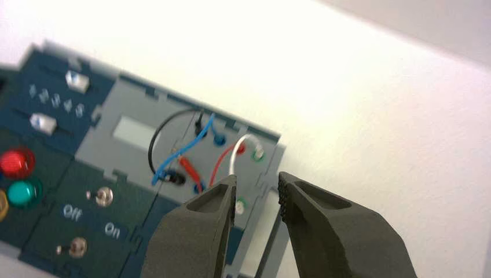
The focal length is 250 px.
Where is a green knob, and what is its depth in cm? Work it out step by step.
Position in the image: (21, 193)
Edges: (22, 181), (22, 205)
Span in the image = 205 − 181 = 24 px
Actual span ≈ 2.4 cm
Distance = focal length × actual span ÷ span in the image = 250 × 2.4 ÷ 24 = 25.0 cm
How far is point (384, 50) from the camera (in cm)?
40.2
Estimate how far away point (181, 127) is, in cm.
27.4
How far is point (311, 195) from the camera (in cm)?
10.4
